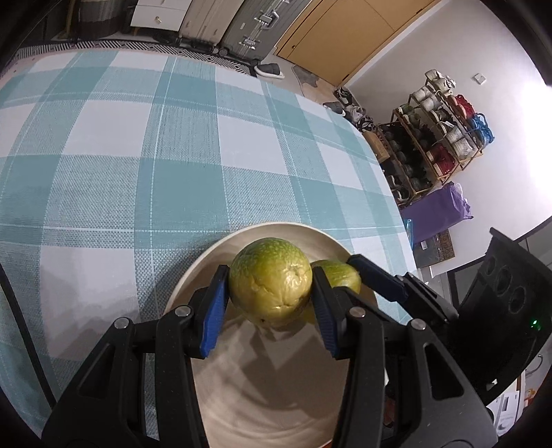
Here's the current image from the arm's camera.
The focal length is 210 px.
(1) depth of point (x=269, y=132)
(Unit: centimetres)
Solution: About 24.1 centimetres from the camera.
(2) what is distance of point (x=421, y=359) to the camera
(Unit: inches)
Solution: Maybe 1.7 inches.
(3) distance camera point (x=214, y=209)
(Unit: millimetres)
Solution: Roughly 162 millimetres.
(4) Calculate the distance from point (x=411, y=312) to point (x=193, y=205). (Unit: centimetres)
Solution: About 19.9 centimetres.
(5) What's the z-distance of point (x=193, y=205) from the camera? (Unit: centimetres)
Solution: Looks like 15.4 centimetres.
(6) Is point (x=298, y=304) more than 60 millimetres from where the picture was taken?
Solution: Yes.
